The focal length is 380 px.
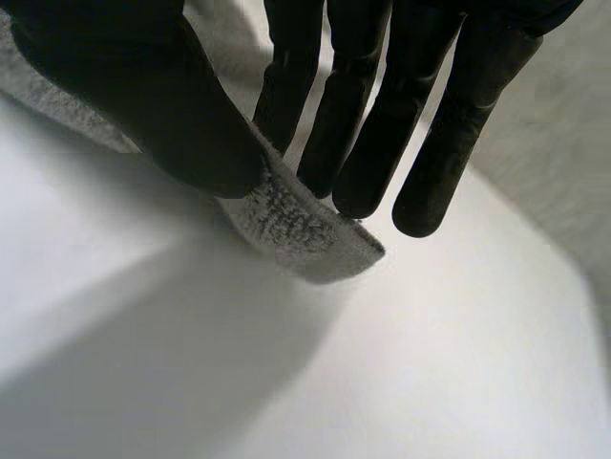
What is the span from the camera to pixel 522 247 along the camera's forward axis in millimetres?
513

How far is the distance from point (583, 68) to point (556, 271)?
0.285 meters

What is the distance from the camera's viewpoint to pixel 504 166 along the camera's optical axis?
615 mm

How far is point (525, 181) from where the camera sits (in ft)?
1.992

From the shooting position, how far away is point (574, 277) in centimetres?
54.9

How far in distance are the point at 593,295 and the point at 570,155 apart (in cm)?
21.2

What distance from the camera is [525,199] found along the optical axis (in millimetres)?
616

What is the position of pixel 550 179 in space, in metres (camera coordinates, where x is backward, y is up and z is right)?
(-0.588, 0.074, 0.392)

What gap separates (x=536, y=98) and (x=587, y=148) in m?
0.106

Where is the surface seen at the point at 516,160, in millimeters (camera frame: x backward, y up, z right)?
(-603, 107, 345)

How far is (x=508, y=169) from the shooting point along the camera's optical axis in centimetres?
61.3

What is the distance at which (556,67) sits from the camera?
0.535m

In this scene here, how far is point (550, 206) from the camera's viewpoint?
23.68 inches

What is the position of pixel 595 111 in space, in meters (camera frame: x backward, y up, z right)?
(-0.530, 0.163, 0.417)

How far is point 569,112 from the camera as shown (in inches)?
21.48
